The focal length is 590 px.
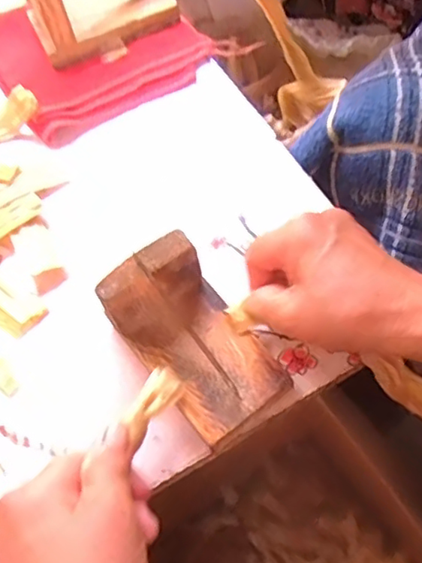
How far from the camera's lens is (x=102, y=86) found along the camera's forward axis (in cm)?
47.8

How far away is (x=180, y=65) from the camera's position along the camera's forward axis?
47.9 cm

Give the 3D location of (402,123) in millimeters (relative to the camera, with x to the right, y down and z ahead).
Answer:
(144, -118, 449)

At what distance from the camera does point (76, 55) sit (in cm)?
49.0

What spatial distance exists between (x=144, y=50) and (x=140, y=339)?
0.258 metres

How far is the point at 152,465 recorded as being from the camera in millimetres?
337

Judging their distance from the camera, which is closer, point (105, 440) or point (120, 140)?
point (105, 440)

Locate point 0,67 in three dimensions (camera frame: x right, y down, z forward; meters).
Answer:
(-0.166, -0.168, 0.494)

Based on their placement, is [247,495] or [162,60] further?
[247,495]

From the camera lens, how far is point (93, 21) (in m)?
0.491

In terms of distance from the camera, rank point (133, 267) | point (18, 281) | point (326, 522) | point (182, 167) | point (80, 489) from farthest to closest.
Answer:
point (326, 522)
point (182, 167)
point (18, 281)
point (133, 267)
point (80, 489)

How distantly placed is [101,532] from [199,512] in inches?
20.03

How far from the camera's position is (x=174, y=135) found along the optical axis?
17.98 inches

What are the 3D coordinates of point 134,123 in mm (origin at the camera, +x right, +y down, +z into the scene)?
(-57, -119, 465)

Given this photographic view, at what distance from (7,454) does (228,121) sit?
280 mm

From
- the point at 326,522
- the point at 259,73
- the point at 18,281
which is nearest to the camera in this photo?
the point at 18,281

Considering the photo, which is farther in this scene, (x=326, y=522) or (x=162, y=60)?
(x=326, y=522)

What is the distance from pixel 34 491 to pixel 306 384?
165 millimetres

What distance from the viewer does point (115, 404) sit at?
0.356m

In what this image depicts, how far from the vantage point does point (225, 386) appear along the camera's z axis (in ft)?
1.105

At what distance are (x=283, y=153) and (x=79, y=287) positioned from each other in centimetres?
17.4

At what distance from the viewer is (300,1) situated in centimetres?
73.3

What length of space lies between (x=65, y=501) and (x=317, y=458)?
0.521 m
